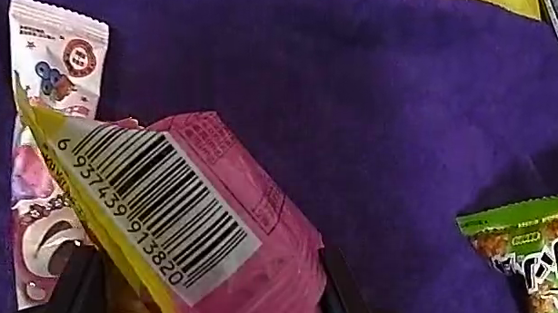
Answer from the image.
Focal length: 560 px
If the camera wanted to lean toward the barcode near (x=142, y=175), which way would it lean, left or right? Left.
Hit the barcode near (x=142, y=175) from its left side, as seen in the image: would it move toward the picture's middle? Yes.
